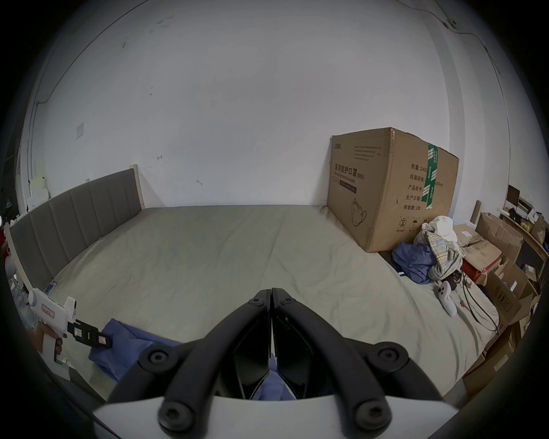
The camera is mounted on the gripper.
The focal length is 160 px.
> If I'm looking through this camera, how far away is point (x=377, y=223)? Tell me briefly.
The camera is 552 millimeters from point (x=377, y=223).
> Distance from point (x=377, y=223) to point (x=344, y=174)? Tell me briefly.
About 391 millimeters.
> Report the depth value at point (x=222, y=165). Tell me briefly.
I'd say 1039 millimeters.
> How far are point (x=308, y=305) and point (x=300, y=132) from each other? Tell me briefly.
Around 991 millimeters.
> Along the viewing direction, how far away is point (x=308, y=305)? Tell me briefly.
Estimated at 383 millimeters.
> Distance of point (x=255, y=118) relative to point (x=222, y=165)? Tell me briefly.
About 387 millimeters.
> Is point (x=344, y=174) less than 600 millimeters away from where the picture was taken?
No.
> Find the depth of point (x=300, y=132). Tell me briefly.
I'd estimate 962 millimeters.
